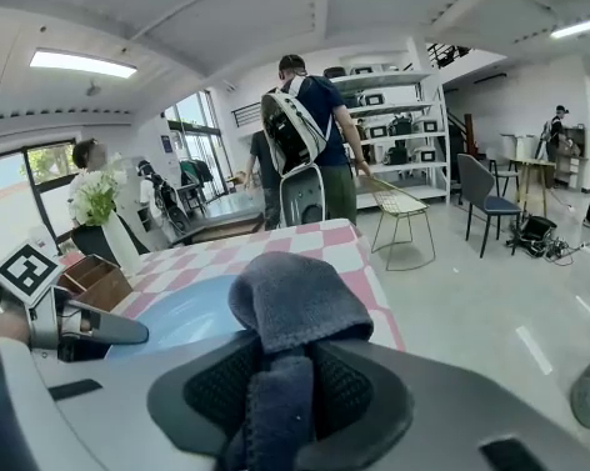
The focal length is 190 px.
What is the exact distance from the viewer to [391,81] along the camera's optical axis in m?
2.087

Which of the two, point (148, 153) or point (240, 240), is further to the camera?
point (148, 153)

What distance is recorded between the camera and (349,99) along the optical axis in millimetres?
2117

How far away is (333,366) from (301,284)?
42mm

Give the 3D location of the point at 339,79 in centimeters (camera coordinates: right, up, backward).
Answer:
(56.9, 195.0, -195.7)

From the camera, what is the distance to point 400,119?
214.9cm

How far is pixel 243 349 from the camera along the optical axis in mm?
74

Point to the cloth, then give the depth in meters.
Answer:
(290, 300), 0.090 meters

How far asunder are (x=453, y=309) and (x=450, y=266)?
463 millimetres

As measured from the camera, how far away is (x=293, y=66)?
93.4 centimetres

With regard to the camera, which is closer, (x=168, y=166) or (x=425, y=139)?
(x=425, y=139)

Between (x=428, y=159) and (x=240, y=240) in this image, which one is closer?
(x=240, y=240)

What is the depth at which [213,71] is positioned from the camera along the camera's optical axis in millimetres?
2411

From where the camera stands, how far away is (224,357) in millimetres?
64

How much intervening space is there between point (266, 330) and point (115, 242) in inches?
25.21

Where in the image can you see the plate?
(184, 306)

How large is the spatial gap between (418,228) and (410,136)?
1218mm

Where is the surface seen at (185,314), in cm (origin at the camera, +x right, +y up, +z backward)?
(-15.0, -10.9, -22.6)

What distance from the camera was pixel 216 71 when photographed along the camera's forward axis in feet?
7.922
